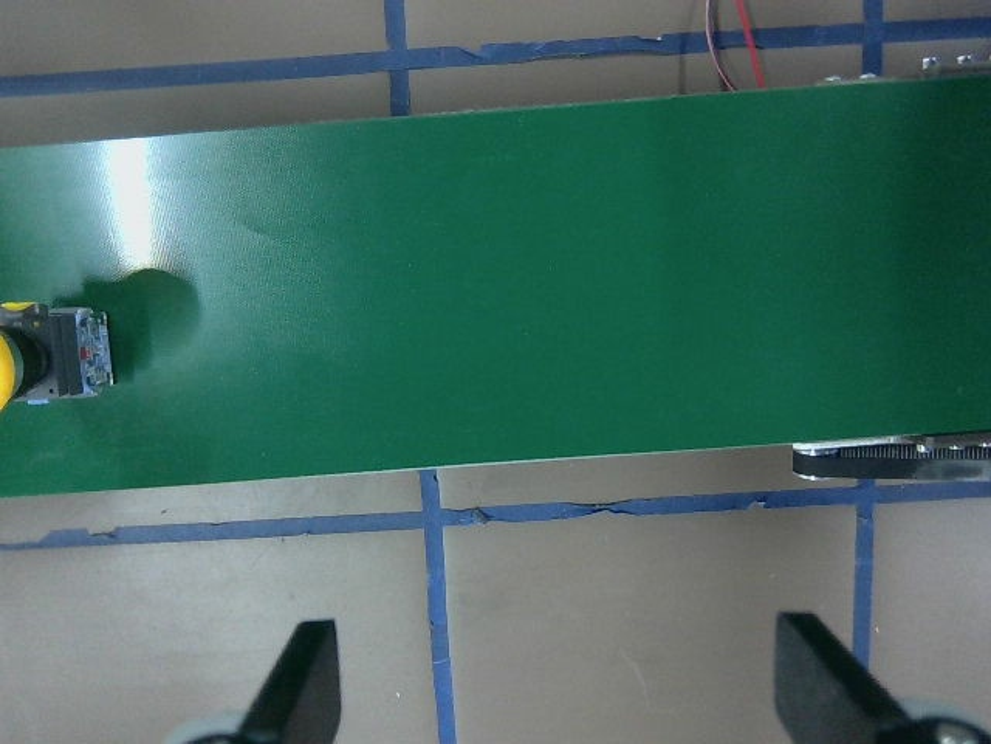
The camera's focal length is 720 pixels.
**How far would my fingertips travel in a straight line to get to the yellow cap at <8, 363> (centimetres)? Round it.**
22

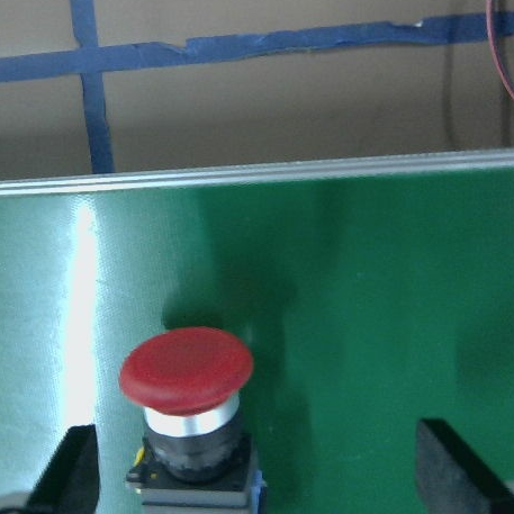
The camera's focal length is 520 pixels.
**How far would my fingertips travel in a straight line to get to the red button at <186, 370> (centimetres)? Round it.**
3

